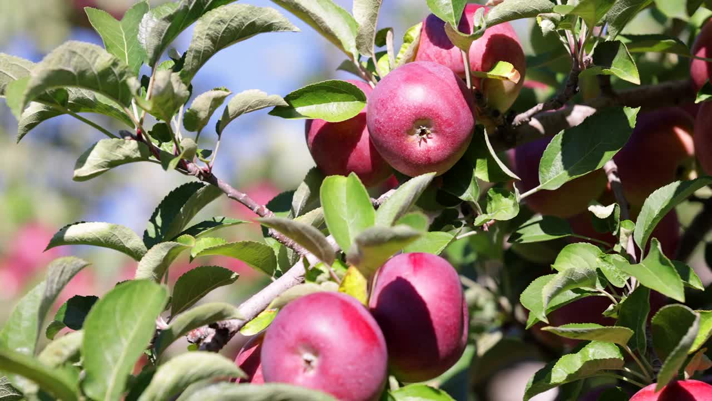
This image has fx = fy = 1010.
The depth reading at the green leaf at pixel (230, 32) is 0.62m.
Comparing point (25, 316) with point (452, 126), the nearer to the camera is point (25, 316).
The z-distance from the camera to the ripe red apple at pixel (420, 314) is 0.55m.
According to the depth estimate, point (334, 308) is 0.52m from the camera.
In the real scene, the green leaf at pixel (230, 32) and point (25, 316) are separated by 0.21m, point to point.
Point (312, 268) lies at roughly 0.58m from the camera.
